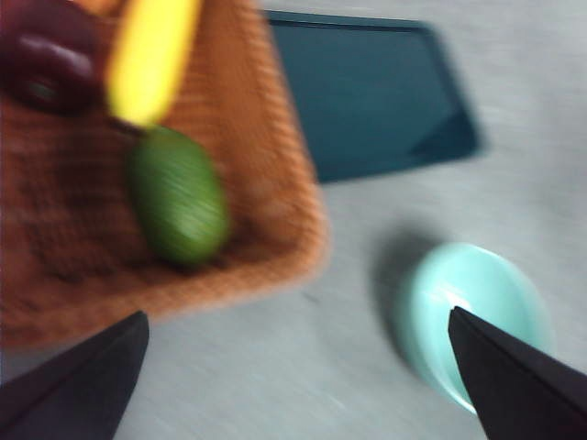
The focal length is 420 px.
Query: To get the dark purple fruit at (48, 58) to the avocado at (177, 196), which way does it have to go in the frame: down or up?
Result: down
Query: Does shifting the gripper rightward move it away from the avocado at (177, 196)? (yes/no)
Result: yes
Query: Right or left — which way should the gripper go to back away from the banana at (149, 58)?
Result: right
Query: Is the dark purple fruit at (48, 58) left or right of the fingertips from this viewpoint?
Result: left
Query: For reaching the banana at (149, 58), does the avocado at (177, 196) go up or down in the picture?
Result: up
